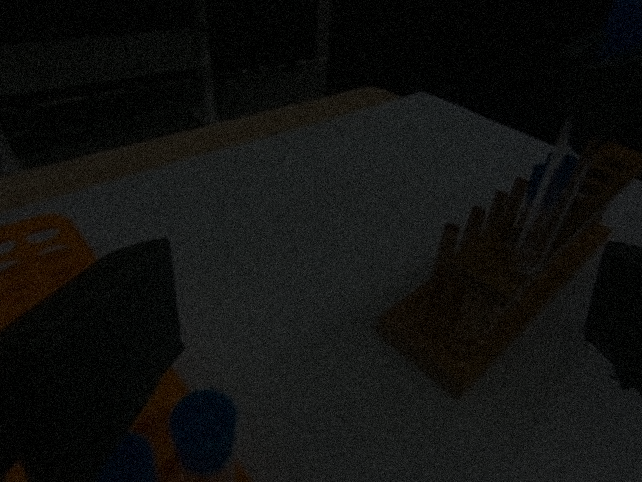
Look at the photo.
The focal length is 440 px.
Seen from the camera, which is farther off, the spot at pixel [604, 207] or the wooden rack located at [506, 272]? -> The more distant is the spot at pixel [604, 207].
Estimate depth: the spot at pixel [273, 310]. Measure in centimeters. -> Around 29.5 cm.
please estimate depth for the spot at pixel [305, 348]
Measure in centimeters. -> The depth is 27.2 cm.
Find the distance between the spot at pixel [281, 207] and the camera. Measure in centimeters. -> About 39.1 cm.
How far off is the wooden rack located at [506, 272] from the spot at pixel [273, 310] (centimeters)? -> The distance is about 15.3 cm.
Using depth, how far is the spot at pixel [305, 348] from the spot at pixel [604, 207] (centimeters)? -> About 21.9 cm, straight-line.
